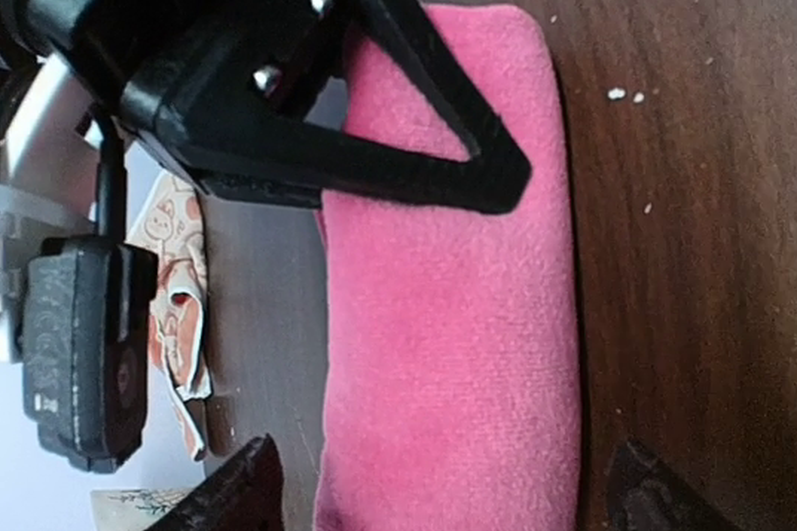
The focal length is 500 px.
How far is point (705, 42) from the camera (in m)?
0.10
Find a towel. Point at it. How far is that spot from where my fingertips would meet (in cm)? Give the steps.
Where the fingertips would meet: pixel (444, 470), depth ≈ 9.3 cm
Towel: pixel (452, 426), depth ≈ 10.0 cm
Ahead = object depth − fingertip depth = 10.0 − 9.3 = 0.7 cm
Right of the fingertips ≈ 0.2 cm
Down from the fingertips ≈ -0.7 cm
Straight-line distance = √(ahead² + right² + down²) = √(0.7² + 0.2² + (-0.7)²) = 1.0 cm
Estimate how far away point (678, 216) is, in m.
0.11
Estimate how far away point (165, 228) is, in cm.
52.4
